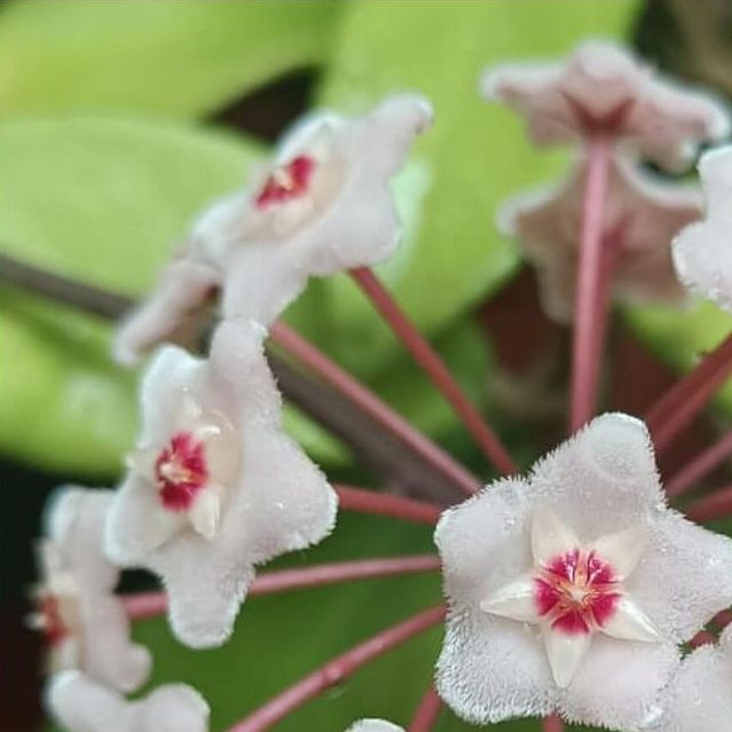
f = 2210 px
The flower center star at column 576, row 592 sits 4.1 inches from the camera.
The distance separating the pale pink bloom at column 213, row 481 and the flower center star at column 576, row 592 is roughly 0.8 inches.
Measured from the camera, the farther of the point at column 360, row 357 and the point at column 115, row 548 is the point at column 360, row 357.
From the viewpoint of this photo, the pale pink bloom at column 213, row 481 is 4.4 inches away.
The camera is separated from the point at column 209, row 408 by 4.4 inches.
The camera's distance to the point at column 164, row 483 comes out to 4.4 inches.
